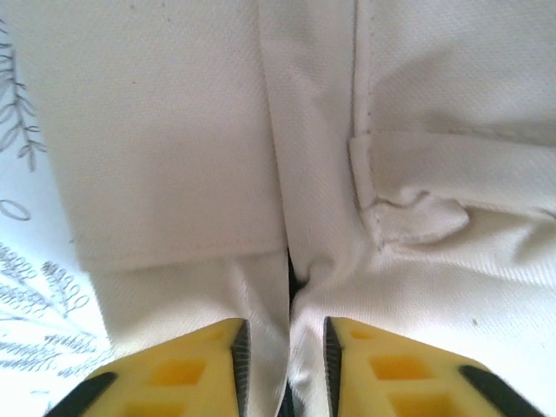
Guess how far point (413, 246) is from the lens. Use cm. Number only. 11.3
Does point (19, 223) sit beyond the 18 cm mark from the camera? No.
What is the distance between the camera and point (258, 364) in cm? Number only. 12.2
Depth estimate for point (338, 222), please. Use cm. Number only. 10.8
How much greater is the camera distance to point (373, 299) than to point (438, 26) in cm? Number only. 2.2
